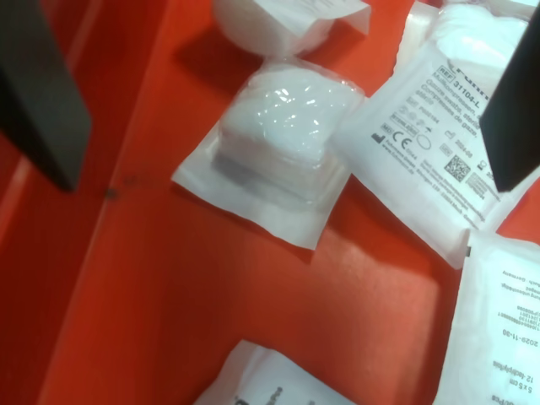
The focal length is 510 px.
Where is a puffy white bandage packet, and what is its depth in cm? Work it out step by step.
Location: (411, 145)
Endpoints: (377, 92), (505, 217)
Size in the image = √((505 − 377)² + (217 − 92)²) = 179 px
Physical size ≈ 7.0 cm
Distance from the camera = focal length × physical size / size in the image = 510 × 7.0 / 179 = 19.9 cm
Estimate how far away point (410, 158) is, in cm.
19.7
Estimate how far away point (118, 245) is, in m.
0.213
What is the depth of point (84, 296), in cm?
20.2
